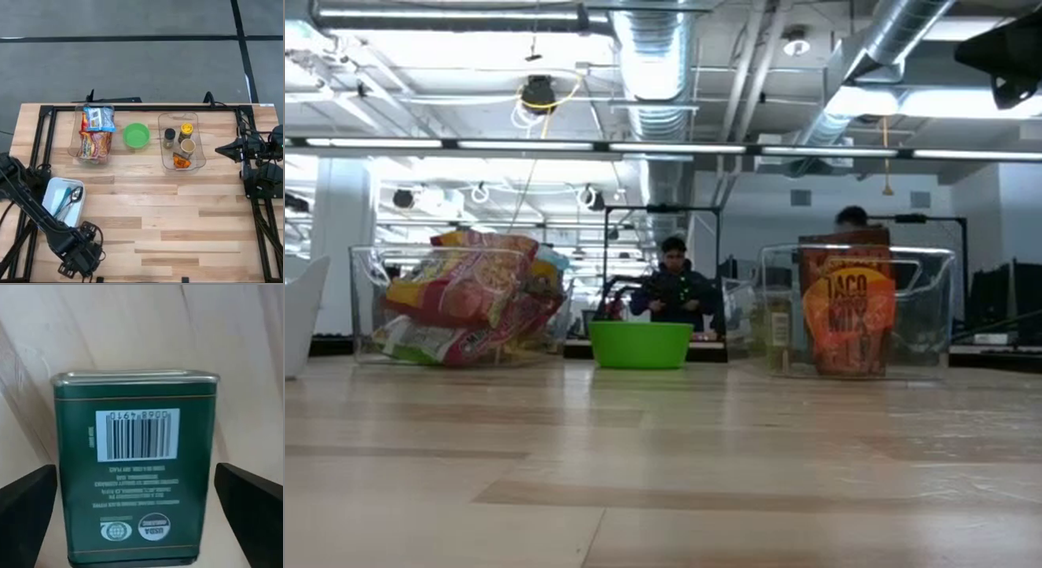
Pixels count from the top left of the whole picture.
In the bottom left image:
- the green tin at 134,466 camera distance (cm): 9.2
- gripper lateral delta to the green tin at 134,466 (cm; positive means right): -0.4
